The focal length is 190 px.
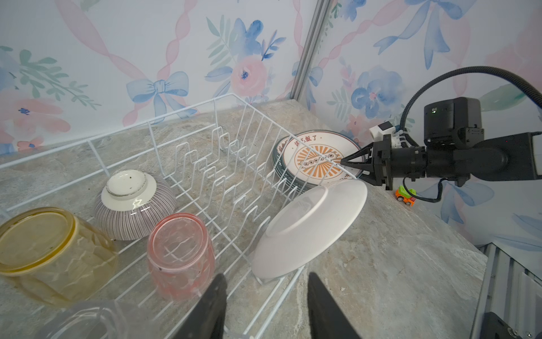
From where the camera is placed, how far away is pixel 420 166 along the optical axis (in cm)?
35.1

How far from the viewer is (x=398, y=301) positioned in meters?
0.339

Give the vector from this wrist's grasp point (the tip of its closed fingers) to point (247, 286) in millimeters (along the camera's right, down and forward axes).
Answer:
(-29, 115, 206)

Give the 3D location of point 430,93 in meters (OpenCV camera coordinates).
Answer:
(0.415, -0.191, 0.482)

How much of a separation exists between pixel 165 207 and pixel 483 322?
59.0cm

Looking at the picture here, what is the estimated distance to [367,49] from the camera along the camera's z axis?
0.559 metres

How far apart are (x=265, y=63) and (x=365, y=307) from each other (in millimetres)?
651

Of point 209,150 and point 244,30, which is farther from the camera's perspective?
point 244,30

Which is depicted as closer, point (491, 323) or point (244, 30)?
point (491, 323)

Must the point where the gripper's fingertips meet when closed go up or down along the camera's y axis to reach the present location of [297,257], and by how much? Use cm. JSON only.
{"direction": "down", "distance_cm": 3.2}

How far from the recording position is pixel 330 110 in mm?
716

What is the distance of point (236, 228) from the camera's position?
35.6 cm

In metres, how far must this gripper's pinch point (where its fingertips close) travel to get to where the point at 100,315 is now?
0.167

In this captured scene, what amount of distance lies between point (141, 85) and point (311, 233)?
48.7 centimetres

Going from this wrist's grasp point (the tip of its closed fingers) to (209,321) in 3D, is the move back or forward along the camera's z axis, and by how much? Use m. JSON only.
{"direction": "back", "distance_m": 0.028}

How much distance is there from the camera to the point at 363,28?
0.550 metres

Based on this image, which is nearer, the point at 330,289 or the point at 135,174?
the point at 135,174

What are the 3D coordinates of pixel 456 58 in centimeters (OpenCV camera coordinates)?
(43.0, -24.4, 43.1)

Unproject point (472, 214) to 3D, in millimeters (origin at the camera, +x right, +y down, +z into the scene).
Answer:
(535, 98, 494)

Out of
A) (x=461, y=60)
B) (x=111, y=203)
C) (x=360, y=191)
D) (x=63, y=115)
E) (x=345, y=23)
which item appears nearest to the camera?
(x=360, y=191)

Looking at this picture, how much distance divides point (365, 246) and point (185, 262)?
14.00 inches

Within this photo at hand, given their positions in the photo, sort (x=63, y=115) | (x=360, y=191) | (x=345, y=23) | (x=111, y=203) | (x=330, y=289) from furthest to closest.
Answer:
(x=345, y=23) > (x=63, y=115) > (x=330, y=289) > (x=111, y=203) > (x=360, y=191)

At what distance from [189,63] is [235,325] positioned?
0.529 metres

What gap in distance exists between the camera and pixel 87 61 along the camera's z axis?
0.365 metres

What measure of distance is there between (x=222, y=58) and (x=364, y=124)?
48.5cm

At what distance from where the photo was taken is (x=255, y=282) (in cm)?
30.6

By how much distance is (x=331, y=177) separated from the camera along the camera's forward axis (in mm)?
458
